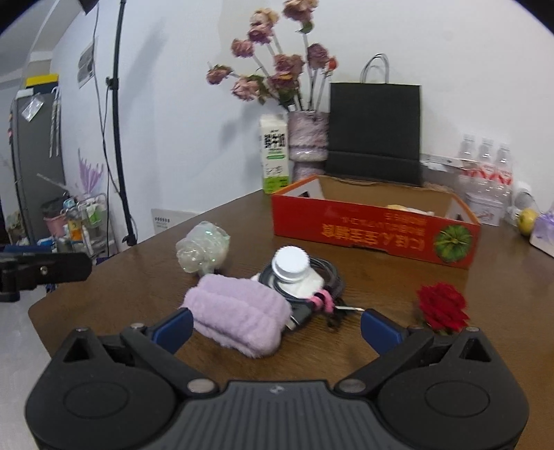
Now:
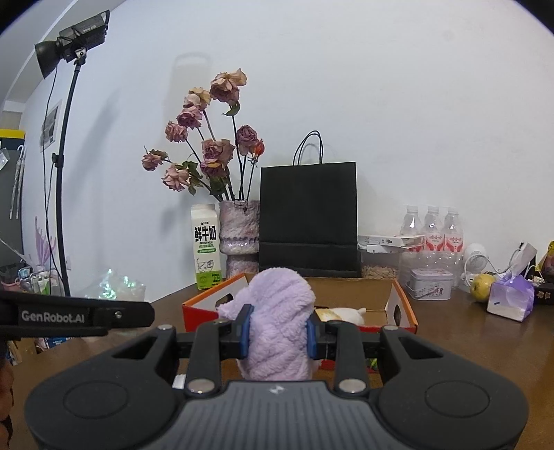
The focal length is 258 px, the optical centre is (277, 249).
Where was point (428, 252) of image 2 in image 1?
[481, 180]
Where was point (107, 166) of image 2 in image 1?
[160, 87]
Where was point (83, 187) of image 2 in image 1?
[132, 110]
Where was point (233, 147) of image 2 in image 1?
[303, 62]
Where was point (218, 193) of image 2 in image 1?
[286, 104]
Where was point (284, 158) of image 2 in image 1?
[351, 76]
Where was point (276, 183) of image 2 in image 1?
[345, 98]
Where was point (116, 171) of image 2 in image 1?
[169, 91]
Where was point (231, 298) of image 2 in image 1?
[307, 196]
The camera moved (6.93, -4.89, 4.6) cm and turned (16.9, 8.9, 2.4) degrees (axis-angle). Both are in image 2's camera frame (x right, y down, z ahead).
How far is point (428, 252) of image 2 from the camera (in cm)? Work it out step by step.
Match in image 1: (481, 180)
Lens distortion: too large to triangulate
Estimated depth ≈ 60.3 cm
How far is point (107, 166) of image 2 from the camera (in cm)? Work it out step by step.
Match in image 1: (160, 87)
Lens distortion: too large to triangulate
Estimated depth ≈ 99.7 cm
